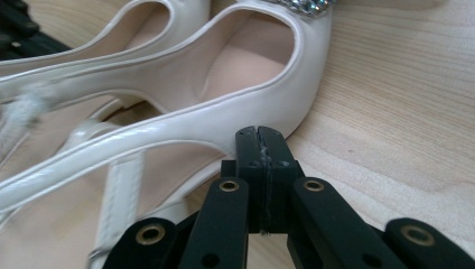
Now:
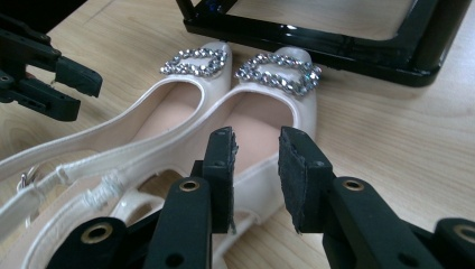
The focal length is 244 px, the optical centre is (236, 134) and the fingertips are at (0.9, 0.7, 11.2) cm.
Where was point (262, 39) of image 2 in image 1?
out of view
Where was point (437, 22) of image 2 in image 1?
out of view
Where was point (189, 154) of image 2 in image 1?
[166, 83]
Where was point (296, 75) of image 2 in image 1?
out of view
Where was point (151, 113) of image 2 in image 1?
[126, 46]
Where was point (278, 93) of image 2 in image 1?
[280, 11]
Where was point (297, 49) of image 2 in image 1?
out of view
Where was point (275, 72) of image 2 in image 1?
out of view
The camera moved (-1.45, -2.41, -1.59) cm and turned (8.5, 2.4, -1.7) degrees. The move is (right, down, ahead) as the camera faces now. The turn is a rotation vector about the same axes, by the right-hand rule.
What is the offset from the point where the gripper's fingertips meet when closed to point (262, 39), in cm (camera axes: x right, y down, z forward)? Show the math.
Same point in image 1: out of view, so can't triangulate
Depth ≈ 24.5 cm
Right of the camera = (x - centre x) · depth / focal length = (262 - 236) · 24.5 / 244 = 2.6 cm
Down from the camera = (y - centre y) · depth / focal length = (39 - 134) · 24.5 / 244 = -9.5 cm
From the fingertips = (right, down, depth) - fingertips = (2.6, -9.5, 24.5) - (0.9, 0.7, 11.2) = (1.7, -10.2, 13.3) cm
Between the fingers? no
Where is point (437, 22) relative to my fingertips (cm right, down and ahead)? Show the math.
Same point in image 1: out of view, so can't triangulate
Depth ≈ 14.7 cm
Right of the camera = (x - centre x) · depth / focal length = (437 - 236) · 14.7 / 244 = 12.1 cm
Down from the camera = (y - centre y) · depth / focal length = (22 - 134) · 14.7 / 244 = -6.7 cm
From the fingertips = (right, down, depth) - fingertips = (12.1, -6.7, 14.7) - (0.9, 0.7, 11.2) = (11.2, -7.4, 3.5) cm
Between the fingers? no
